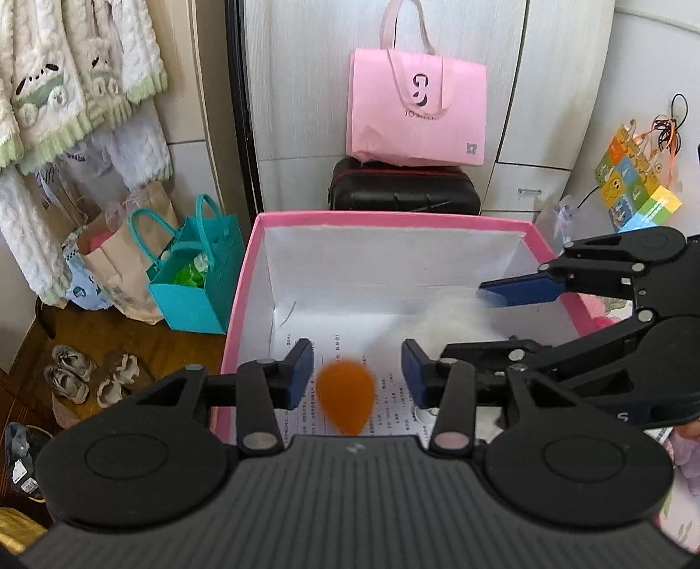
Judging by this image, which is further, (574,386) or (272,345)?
(272,345)

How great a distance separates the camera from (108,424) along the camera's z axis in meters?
0.052

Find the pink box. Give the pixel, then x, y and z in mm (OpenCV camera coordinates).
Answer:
[245, 279], at (-59, 6, 172)

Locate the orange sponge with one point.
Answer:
(348, 401)

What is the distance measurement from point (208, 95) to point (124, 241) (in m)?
0.481

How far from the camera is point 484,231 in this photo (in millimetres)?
225

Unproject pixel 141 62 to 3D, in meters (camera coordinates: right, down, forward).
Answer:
(-0.501, -0.490, 0.532)

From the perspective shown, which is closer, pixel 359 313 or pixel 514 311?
pixel 514 311

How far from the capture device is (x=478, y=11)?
569 mm

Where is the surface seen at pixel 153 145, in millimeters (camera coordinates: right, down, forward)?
(-586, -363, 778)

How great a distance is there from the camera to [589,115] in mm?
771

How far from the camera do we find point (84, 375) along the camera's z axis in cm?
79.3

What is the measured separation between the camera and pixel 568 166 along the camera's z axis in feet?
3.010

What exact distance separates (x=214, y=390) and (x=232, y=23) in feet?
1.846

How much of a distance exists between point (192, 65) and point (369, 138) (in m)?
0.551

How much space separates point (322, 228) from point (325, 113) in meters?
0.652

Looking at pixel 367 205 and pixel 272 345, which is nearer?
pixel 272 345

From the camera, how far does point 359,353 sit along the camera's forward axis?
25.7 cm

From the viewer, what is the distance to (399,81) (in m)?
0.630
